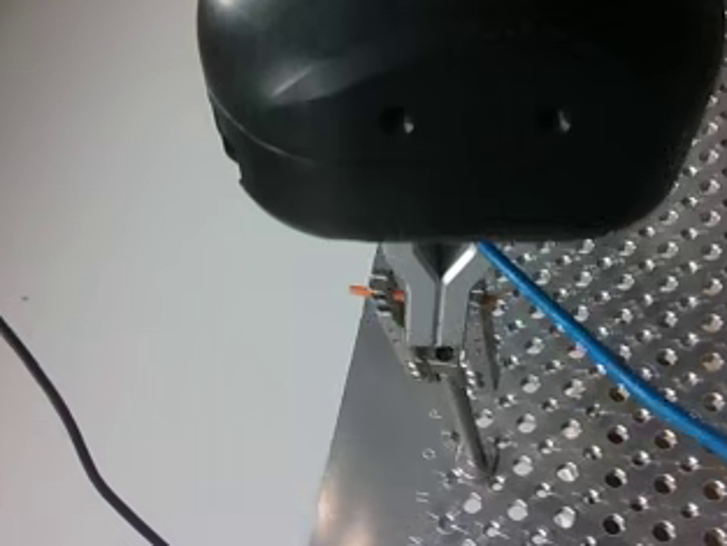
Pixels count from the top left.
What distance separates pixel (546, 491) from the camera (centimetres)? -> 31.2 centimetres
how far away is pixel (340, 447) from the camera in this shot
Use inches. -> 13.5 inches
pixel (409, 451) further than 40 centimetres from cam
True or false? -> false
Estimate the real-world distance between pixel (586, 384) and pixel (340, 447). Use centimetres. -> 12.2 centimetres
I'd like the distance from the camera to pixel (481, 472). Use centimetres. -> 31.9 centimetres
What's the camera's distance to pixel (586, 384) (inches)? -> 13.0 inches
